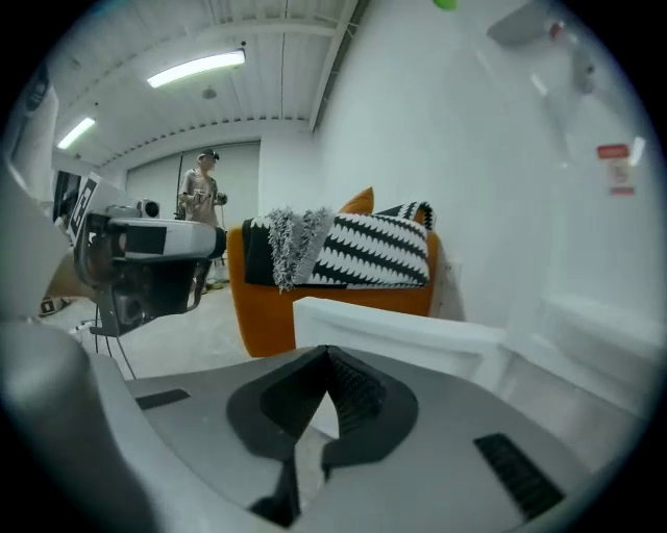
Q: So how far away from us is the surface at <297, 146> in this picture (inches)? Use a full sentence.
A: The distance between the lens and the surface at <297, 146> is 95.8 inches.
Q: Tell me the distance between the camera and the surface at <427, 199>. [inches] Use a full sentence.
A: Measured from the camera, the surface at <427, 199> is 20.9 inches away.
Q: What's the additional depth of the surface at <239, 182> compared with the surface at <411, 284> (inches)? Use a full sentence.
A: The depth offset of the surface at <239, 182> relative to the surface at <411, 284> is 80.5 inches.
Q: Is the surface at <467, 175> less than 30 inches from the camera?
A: yep
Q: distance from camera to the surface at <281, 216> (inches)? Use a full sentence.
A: The distance between the lens and the surface at <281, 216> is 14.0 inches.
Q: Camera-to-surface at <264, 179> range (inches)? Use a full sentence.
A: The surface at <264, 179> has a depth from the camera of 95.0 inches.
